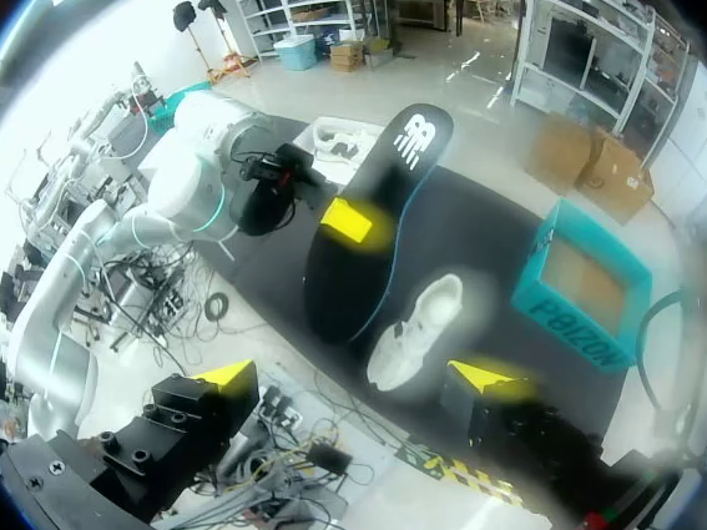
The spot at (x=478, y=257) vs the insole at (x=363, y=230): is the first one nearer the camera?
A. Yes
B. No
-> B
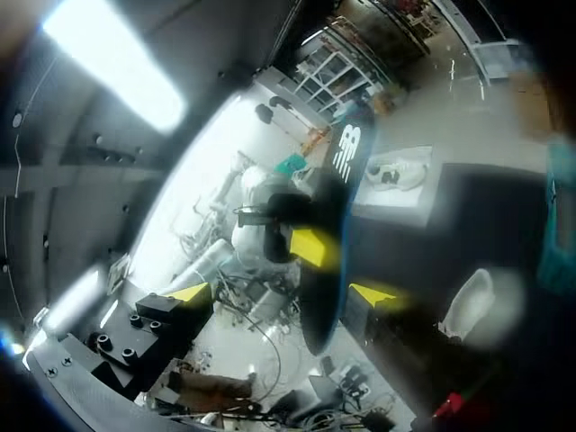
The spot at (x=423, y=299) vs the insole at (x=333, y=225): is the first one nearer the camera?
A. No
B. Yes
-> A
